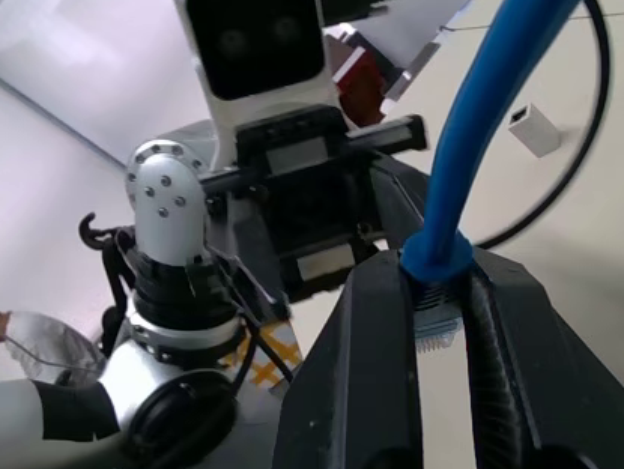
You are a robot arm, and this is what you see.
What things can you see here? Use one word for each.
cable, plug, gripper, robot, block, table

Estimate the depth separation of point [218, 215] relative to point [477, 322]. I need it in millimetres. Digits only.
112

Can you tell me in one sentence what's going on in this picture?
A black gripper holds the plug end of a blue cable above a pale table, with another robot arm on the left and a small white block on the right.

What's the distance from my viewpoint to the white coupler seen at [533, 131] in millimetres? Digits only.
392

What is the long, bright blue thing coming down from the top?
a network cable

